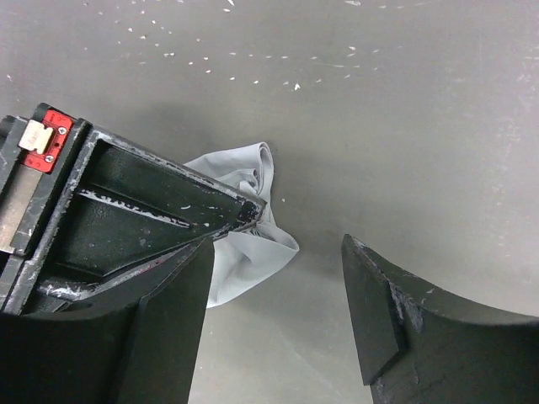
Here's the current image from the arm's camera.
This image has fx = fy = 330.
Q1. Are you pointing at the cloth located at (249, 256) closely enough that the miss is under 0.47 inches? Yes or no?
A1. No

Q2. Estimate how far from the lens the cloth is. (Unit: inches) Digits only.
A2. 6.7

